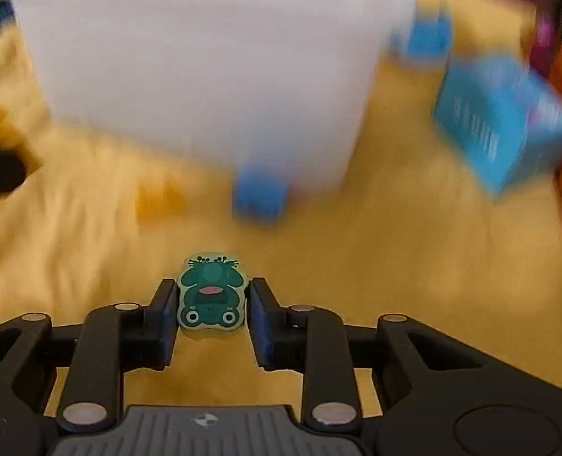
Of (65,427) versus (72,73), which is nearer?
(65,427)

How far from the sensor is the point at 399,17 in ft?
0.535

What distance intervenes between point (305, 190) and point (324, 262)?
5.1 centimetres

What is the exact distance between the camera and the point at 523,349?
21.3 centimetres

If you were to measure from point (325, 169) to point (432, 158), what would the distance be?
11.1cm

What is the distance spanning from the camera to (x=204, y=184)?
276 millimetres

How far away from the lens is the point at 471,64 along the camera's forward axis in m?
0.310

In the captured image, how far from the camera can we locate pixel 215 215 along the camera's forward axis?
26.2cm

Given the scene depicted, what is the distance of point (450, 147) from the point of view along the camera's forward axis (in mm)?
329

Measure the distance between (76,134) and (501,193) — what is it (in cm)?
33.5

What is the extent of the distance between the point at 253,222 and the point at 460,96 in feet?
0.654

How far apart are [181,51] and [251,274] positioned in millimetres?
131

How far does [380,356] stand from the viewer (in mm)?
95

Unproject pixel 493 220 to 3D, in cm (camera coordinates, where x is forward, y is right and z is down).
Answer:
(27.7, 15.3, -0.2)

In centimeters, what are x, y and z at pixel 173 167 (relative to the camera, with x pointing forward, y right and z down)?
(28.1, -7.3, -4.1)

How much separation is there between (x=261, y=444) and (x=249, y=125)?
0.211 m

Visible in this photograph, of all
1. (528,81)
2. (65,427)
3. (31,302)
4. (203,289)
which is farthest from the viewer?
(528,81)

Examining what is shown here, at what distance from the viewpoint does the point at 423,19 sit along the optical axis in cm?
24.8

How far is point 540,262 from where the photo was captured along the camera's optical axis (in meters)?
0.251

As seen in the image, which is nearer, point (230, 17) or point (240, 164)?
point (230, 17)

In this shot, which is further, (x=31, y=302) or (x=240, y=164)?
(x=240, y=164)

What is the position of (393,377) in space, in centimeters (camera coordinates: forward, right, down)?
(8.0, 2.3, 3.0)

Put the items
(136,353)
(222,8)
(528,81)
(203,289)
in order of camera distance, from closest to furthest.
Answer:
(136,353) → (203,289) → (222,8) → (528,81)
